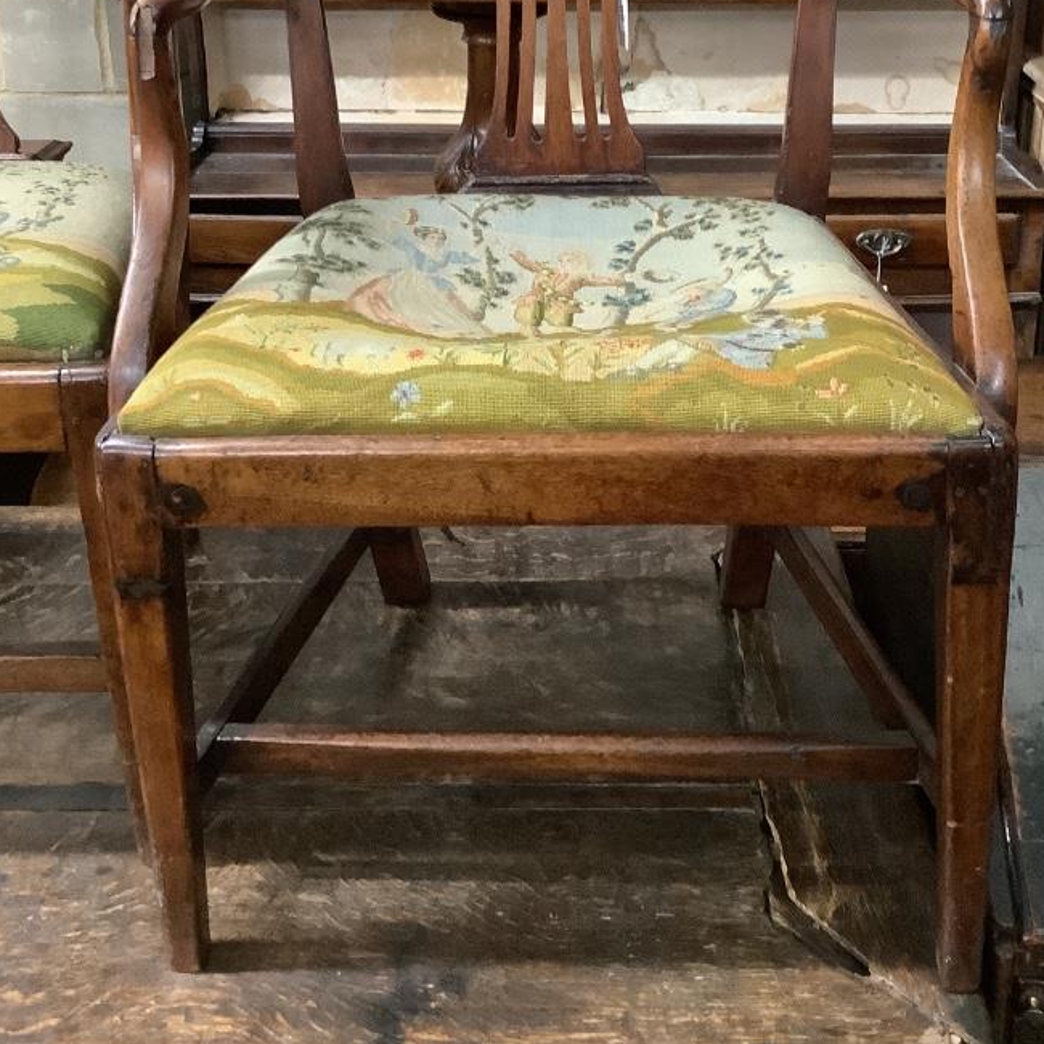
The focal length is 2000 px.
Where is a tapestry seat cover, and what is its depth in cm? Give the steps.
Location: (554, 330)
Endpoints: (153, 370), (909, 330)
Span in pixels = sqrt((909 - 153)**2 + (370 - 330)**2) = 757 px
Actual span ~ 48.7 cm
Depth = focal length * actual span / span in pixels = 2000 * 48.7 / 757 = 128.7 cm
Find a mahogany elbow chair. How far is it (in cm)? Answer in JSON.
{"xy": [562, 301], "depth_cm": 139.3}
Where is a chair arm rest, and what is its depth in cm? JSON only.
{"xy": [964, 137], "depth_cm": 130.0}
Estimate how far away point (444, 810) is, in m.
1.52
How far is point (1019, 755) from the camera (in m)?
1.40
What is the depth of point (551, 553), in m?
1.83
